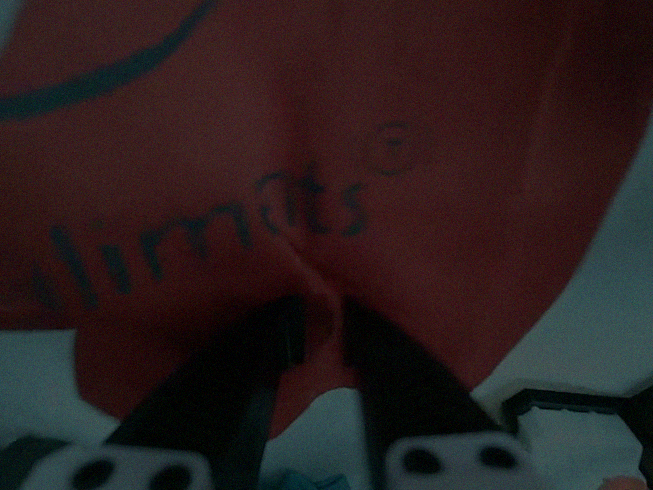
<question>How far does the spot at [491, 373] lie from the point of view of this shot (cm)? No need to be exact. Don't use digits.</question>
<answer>nineteen centimetres</answer>
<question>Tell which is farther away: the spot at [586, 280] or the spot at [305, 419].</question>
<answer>the spot at [305, 419]</answer>
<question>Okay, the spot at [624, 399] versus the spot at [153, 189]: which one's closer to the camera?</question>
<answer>the spot at [153, 189]</answer>
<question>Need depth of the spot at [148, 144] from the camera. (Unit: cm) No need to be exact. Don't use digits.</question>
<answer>eleven centimetres</answer>
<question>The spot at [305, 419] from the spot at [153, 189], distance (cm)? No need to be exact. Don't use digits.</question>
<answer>twelve centimetres</answer>
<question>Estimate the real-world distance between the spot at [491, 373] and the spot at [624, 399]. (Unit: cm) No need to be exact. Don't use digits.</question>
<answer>eight centimetres</answer>
